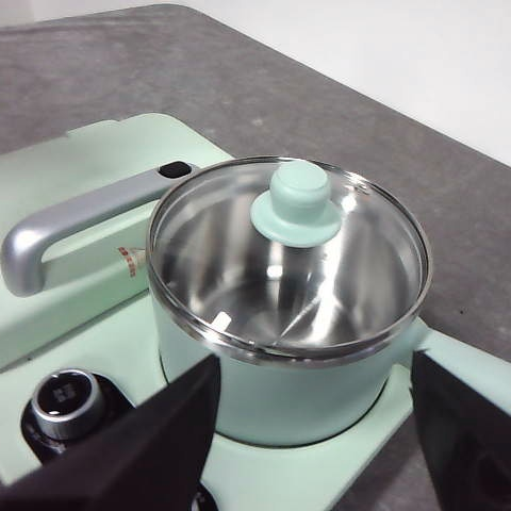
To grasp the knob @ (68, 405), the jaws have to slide left.
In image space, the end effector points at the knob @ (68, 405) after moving down.
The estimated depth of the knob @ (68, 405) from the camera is 25.6cm.
